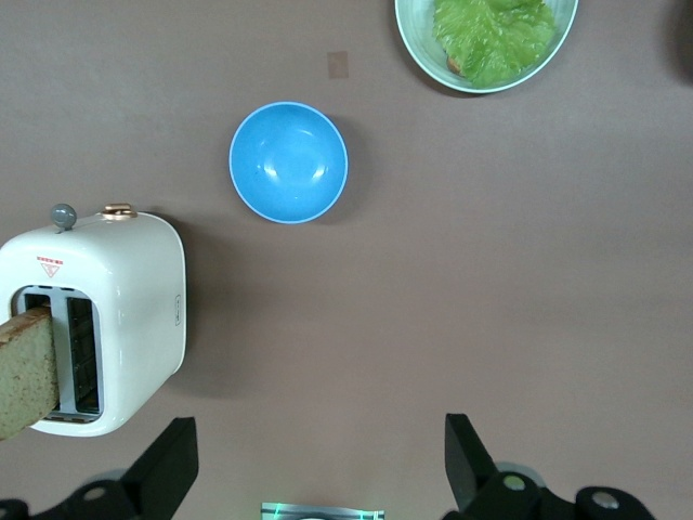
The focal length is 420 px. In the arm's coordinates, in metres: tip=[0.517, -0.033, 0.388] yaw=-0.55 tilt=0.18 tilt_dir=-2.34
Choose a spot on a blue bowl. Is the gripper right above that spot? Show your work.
Blue bowl: at (287, 154)
Where the gripper would land: (353, 232)
Gap right in the picture ≈ -0.079 m
Gap up in the picture ≈ 0.100 m
Picture right, in the arm's axes = (cos(yaw), sin(yaw)) = (cos(-0.55), sin(-0.55)) = (0.853, -0.523)
Picture up, in the arm's axes = (-sin(yaw), cos(yaw)) = (0.523, 0.853)
Move = gap right · picture right + gap up · picture up = -0.079 · (0.853, -0.523) + 0.100 · (0.523, 0.853) = (-0.015, 0.127) m
Target = tip + move = (0.517, -0.033) + (-0.015, 0.127) = (0.502, 0.094) m
Length of the move = √((-0.015)² + 0.127²) = 0.128 m
Lined up (within 0.02 m)? 0.128 ≥ 0.02, so no
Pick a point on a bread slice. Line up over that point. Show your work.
Bread slice: at (29, 394)
Where the gripper would land: (353, 232)
Gap right in the picture ≈ -0.314 m
Gap up in the picture ≈ -0.122 m
Picture right, in the arm's axes = (cos(yaw), sin(yaw)) = (cos(-0.55), sin(-0.55)) = (0.853, -0.523)
Picture up, in the arm's axes = (-sin(yaw), cos(yaw)) = (0.523, 0.853)
Move = gap right · picture right + gap up · picture up = -0.314 · (0.853, -0.523) + (-0.122) · (0.523, 0.853) = (-0.332, 0.060) m
Target = tip + move = (0.517, -0.033) + (-0.332, 0.060) = (0.185, 0.027) m
Length of the move = √((-0.332)² + 0.060²) = 0.337 m
Lined up before moving (within 0.02 m)? 0.337 ≥ 0.02, so no
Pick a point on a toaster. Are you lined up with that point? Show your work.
Toaster: at (106, 270)
Where the gripper would land: (353, 232)
Gap right in the picture ≈ -0.236 m
Gap up in the picture ≈ -0.005 m
Picture right, in the arm's axes = (cos(yaw), sin(yaw)) = (cos(-0.55), sin(-0.55)) = (0.853, -0.523)
Picture up, in the arm's axes = (-sin(yaw), cos(yaw)) = (0.523, 0.853)
Move = gap right · picture right + gap up · picture up = -0.236 · (0.853, -0.523) + (-0.005) · (0.523, 0.853) = (-0.204, 0.119) m
Target = tip + move = (0.517, -0.033) + (-0.204, 0.119) = (0.313, 0.086) m
Length of the move = √((-0.204)² + 0.119²) = 0.236 m
Lined up (within 0.02 m)? 0.236 ≥ 0.02, so no
